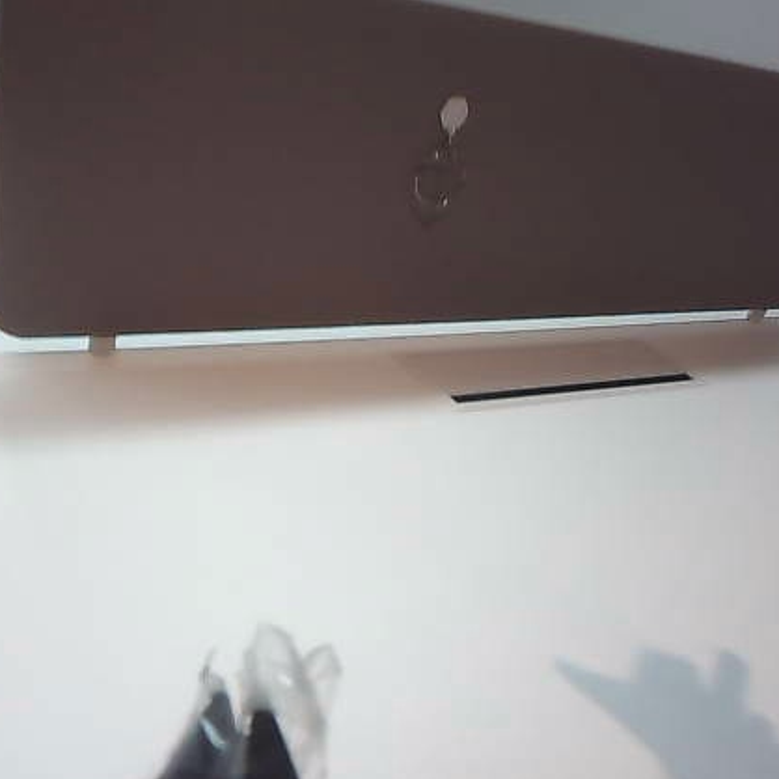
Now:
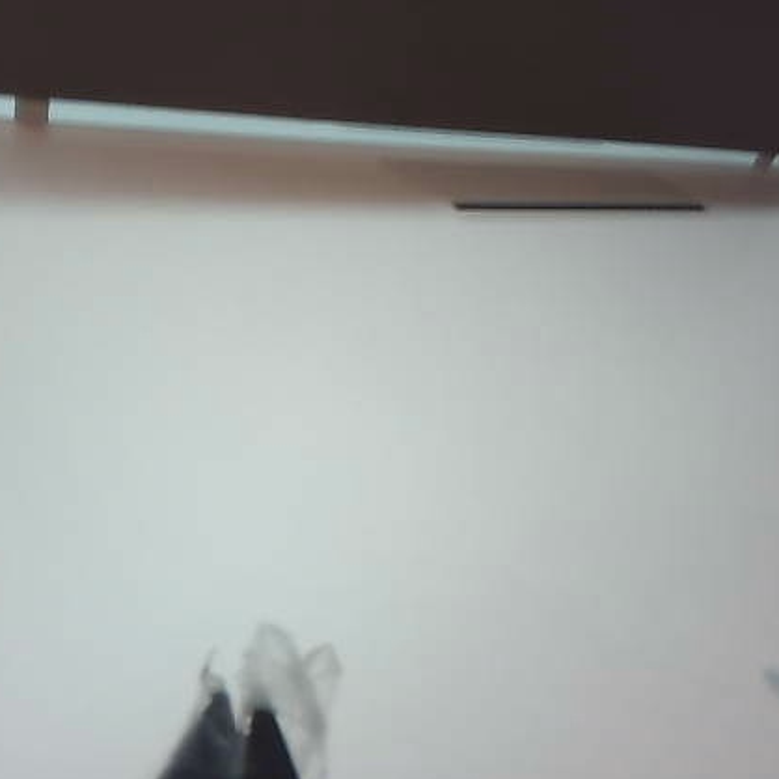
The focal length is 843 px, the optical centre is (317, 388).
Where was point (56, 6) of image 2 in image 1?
[124, 269]
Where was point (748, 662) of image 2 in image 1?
out of view
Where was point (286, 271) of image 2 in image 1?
[306, 482]
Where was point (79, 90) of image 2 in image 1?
[141, 329]
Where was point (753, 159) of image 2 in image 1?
[746, 314]
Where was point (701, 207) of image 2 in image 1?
[688, 377]
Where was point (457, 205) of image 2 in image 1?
[455, 398]
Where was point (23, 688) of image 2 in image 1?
out of view
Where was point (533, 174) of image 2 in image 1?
[532, 354]
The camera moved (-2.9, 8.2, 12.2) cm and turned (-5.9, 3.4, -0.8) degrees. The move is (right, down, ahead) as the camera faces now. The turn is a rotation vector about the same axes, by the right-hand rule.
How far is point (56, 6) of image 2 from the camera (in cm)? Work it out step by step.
In image 1: (124, 269)
Lens distortion: small
With the camera's turn undone = (124, 269) rotated by (5.9, -3.4, 0.8) degrees = (68, 173)
Parallax in y = 173 − 6 = 167 px
Pixels from centre = 173 − 388 = -215 px
Depth = (focal length × move down − pixels from centre × move ahead) ÷ parallax = (843 × 8.2 − (-215) × 12.2) ÷ 167 = (6912.6 − (-2623)) ÷ 167 = 9535.6 ÷ 167 = 57.1 cm
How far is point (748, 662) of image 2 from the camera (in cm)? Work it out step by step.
In image 1: out of view, so can't triangulate
Depth ≈ 36.1 cm
